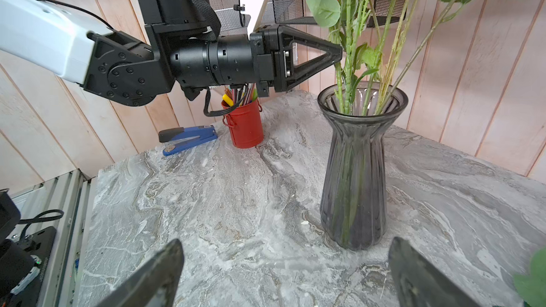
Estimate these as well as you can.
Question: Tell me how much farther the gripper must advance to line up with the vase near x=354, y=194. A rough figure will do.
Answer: 15 centimeters

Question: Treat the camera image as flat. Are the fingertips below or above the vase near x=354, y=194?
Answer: below

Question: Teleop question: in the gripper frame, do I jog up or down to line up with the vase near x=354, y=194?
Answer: down

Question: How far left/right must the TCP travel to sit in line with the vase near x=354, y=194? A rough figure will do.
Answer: right: 9 centimeters

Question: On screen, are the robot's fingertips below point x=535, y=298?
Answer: no

